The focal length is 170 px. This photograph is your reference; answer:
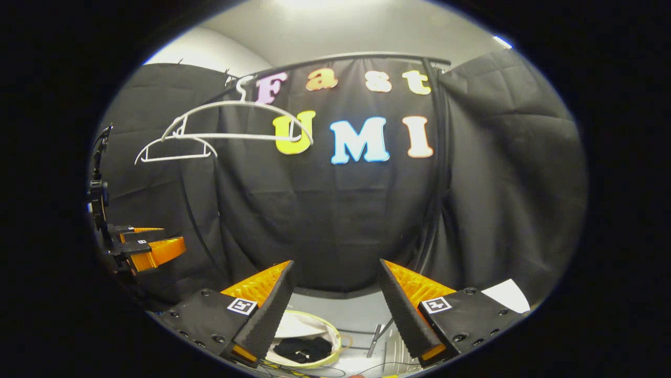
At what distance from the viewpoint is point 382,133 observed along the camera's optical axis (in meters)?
0.90

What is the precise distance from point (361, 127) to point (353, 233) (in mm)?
723

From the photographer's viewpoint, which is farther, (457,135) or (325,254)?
(325,254)

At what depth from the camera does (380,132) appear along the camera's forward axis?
0.90 m

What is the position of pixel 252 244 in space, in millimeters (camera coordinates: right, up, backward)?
(-612, -427, -1060)

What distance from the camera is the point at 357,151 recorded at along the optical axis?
0.93 m

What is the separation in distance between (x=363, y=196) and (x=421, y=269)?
2.349 feet

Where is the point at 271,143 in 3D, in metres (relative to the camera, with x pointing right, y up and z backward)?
(-0.410, 0.357, -0.957)

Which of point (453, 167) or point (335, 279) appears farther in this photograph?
point (335, 279)

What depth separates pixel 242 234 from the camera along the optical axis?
3.469 ft

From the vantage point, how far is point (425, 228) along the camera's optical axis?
970mm

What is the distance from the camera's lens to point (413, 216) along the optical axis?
944mm

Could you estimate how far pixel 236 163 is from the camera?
98.5 centimetres

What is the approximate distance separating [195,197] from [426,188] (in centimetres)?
144.6

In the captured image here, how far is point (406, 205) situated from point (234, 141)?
121.6 cm

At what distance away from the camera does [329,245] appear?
100.3 cm

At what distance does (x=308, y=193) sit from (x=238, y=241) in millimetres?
714

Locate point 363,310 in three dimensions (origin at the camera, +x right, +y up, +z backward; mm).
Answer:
(180, -899, -861)

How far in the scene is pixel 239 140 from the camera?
37.42 inches

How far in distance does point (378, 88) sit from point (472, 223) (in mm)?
1049
